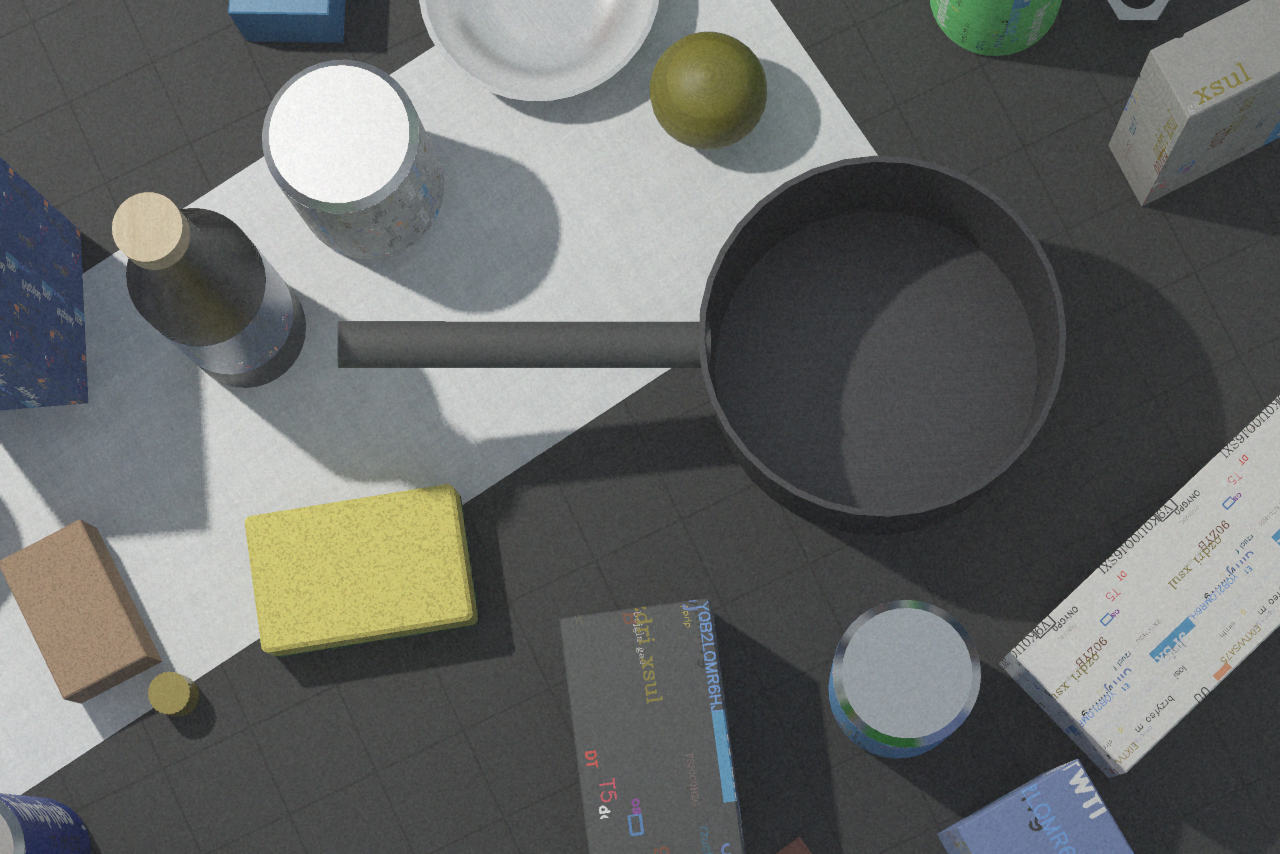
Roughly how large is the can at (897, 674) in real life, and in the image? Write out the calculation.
Real size ≈ 6.5 cm
Endpoints: (849, 626), (954, 730)
Apparent size = √((954 - 849)² + (730 - 626)²) = 148 px
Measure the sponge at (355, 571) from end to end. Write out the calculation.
Real size ≈ 10.6 cm
Endpoints: (253, 588), (469, 553)
Apparent size = √((469 - 253)² + (588 - 553)²) = 219 px
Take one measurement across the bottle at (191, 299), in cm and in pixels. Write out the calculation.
Real size ≈ 5.8 cm
Endpoints: (160, 331), (250, 241)
Apparent size = √((250 - 160)² + (331 - 241)²) = 127 px
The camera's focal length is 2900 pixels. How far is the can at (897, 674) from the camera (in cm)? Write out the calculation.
Distance from the camera = focal length × real size / apparent size = 2900 × 6.5 / 148 = 127.4 cm
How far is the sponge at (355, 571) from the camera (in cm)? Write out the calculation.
Distance from the camera = focal length × real size / apparent size = 2900 × 10.6 / 219 = 140.4 cm
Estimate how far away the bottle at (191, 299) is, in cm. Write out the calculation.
Distance from the camera = focal length × real size / apparent size = 2900 × 5.8 / 127 = 132.4 cm
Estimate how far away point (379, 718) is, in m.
1.423
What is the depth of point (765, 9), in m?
1.468
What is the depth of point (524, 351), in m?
1.336
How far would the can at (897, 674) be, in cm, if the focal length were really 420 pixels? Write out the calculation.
Distance from the camera = focal length × real size / apparent size = 420 × 6.5 / 148 = 18.4 cm
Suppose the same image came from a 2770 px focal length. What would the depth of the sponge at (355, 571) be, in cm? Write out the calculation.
Distance from the camera = focal length × real size / apparent size = 2770 × 10.6 / 219 = 134.1 cm
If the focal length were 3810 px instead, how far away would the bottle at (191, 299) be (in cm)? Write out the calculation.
Distance from the camera = focal length × real size / apparent size = 3810 × 5.8 / 127 = 174.0 cm
